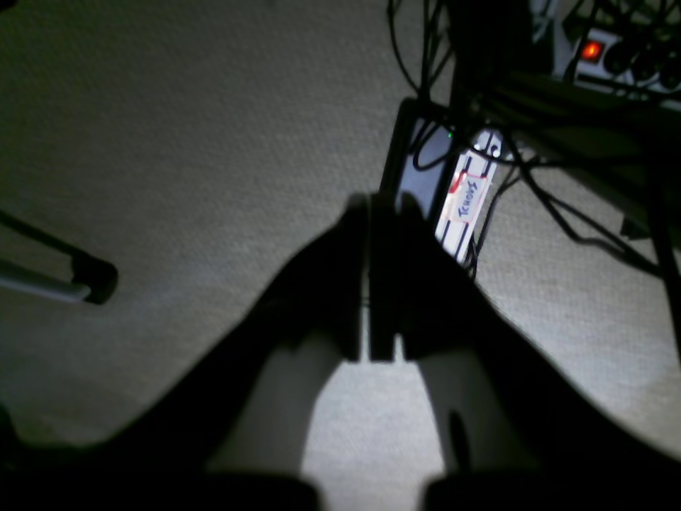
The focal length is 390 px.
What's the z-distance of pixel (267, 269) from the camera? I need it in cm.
Depth: 71.1cm.
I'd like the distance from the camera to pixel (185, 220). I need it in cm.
Close to 68.2cm.
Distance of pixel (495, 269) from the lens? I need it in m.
That's 0.669m.
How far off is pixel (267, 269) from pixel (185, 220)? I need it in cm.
Just about 15.7cm.
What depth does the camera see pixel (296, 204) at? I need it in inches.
Roughly 25.5in.
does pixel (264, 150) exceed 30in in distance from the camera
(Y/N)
N
